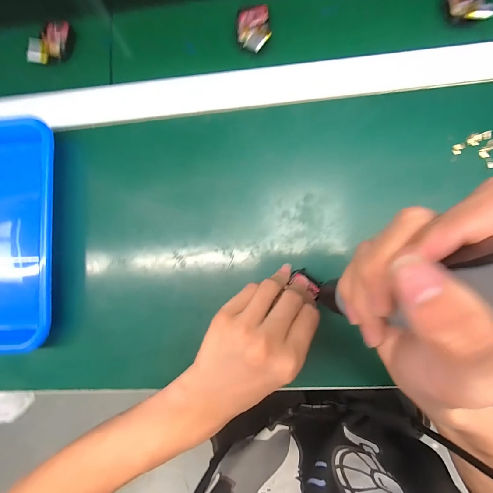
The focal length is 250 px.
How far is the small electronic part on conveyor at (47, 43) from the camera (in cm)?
30.3
